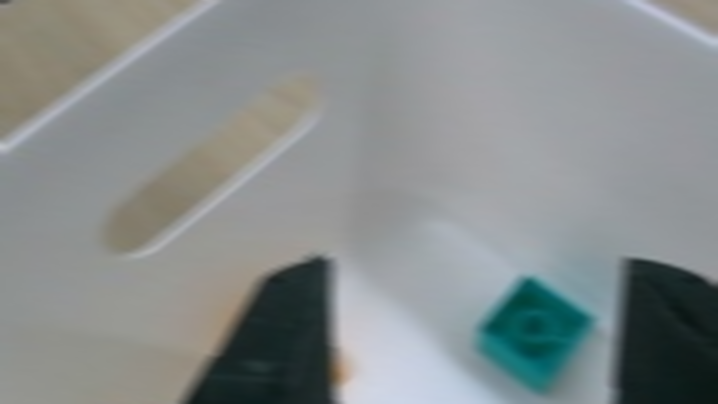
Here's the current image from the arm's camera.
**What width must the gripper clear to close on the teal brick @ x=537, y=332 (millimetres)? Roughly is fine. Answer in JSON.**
{"answer_mm": 32}

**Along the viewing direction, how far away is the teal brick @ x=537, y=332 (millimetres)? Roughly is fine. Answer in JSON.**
{"answer_mm": 265}

